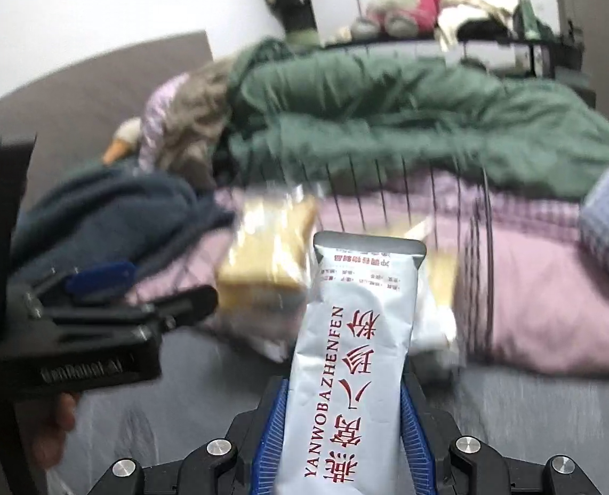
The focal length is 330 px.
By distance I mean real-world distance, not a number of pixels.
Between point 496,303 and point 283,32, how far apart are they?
117.26 inches

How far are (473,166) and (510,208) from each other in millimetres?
93

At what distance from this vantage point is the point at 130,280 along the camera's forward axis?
23.2 cm

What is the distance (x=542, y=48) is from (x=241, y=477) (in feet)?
6.68

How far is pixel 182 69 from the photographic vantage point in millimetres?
1567

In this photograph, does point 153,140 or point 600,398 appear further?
point 153,140

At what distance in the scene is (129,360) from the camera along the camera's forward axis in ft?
0.35

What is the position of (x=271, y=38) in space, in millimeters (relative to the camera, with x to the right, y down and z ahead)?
(-121, -668, 892)

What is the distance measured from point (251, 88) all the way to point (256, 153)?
0.785 ft

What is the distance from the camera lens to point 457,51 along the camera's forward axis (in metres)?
1.78

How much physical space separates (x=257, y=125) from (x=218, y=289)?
0.58m

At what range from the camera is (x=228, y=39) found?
6.269 feet

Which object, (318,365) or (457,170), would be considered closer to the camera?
(318,365)

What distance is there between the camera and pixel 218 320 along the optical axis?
40.4 centimetres

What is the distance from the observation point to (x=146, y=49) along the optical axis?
52.41 inches

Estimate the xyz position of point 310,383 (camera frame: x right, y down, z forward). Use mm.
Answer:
(2, 48, 110)

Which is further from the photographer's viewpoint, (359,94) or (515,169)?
(359,94)

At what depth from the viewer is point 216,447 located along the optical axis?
0.07 m

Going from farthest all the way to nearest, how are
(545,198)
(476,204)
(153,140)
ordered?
(153,140)
(476,204)
(545,198)

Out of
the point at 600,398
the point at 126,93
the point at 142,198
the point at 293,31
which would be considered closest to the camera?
the point at 600,398

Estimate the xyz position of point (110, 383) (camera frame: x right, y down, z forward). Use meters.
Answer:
(-0.077, 0.048, 0.103)

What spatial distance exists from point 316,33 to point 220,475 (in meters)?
2.15

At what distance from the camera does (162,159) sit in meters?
0.86
